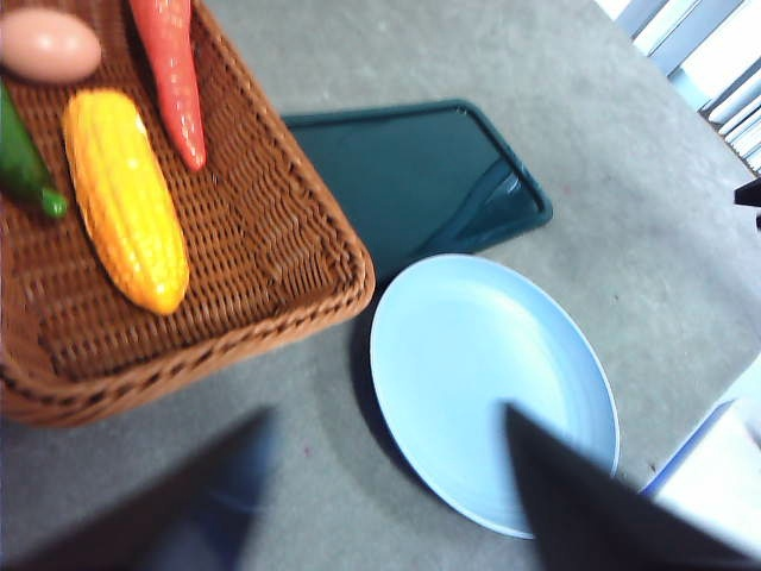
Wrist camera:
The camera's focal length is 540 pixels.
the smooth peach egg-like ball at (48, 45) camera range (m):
0.325
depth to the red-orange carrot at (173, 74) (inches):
13.8
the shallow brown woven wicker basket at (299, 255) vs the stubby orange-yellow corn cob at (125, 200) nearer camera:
stubby orange-yellow corn cob
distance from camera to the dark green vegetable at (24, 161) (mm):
288
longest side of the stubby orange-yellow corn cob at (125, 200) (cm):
13.5
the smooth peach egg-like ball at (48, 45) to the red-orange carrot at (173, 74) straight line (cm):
7.1
